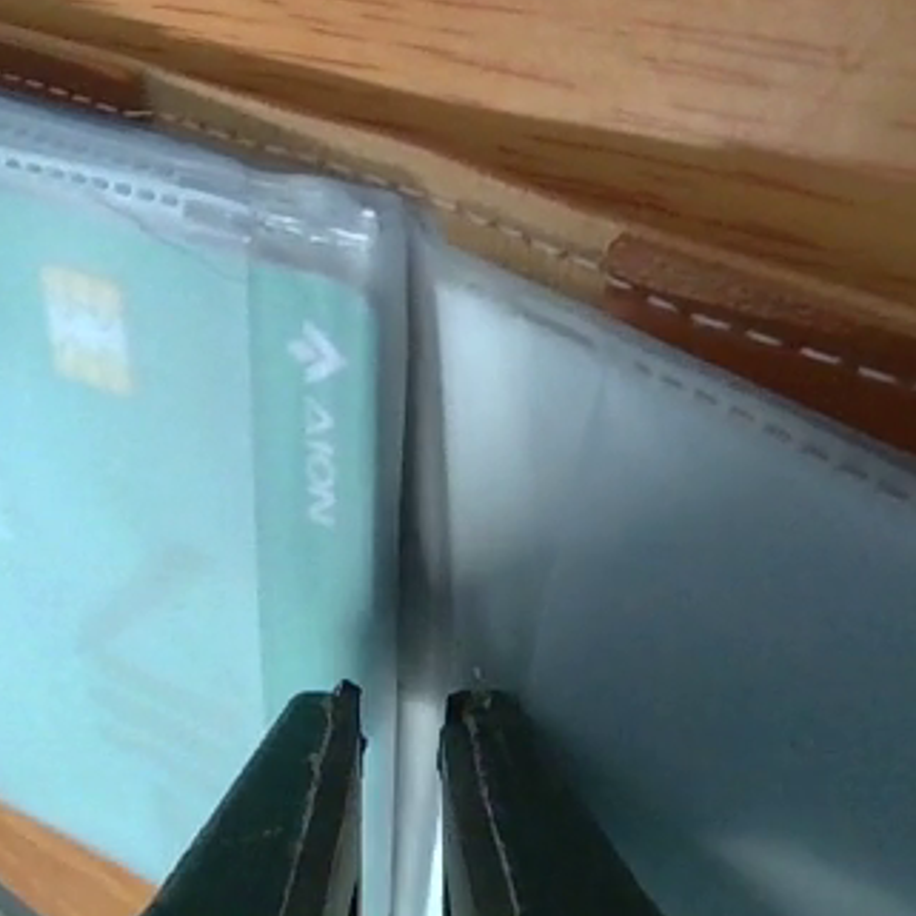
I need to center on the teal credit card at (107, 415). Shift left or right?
Left.
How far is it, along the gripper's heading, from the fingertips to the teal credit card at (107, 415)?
About 15 mm.
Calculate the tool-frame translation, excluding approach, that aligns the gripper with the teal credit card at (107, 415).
Left: 26 mm, then up: 24 mm.
